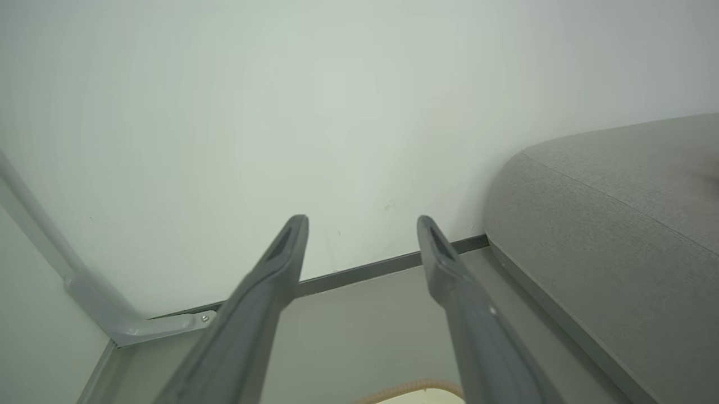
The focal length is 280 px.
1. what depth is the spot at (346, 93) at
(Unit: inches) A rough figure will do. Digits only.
19
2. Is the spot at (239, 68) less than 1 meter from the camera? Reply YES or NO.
YES
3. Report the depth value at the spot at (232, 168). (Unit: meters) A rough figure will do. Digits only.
0.51
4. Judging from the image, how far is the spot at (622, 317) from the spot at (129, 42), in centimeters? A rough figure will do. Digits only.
83
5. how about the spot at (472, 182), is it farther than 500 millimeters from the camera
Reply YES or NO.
YES
